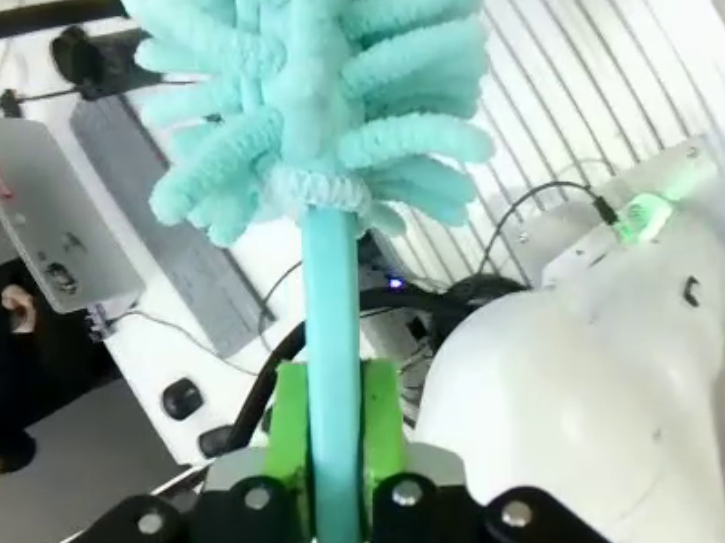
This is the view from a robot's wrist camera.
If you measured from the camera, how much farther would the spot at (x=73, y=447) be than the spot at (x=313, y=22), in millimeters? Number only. 1927
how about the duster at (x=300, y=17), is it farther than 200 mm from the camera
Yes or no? no
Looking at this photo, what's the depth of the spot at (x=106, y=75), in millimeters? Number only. 722
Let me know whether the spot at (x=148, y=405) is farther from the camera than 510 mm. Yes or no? yes
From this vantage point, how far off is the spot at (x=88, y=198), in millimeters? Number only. 954
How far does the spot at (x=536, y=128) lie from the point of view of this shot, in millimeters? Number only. 661
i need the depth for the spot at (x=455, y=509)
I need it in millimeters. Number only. 103
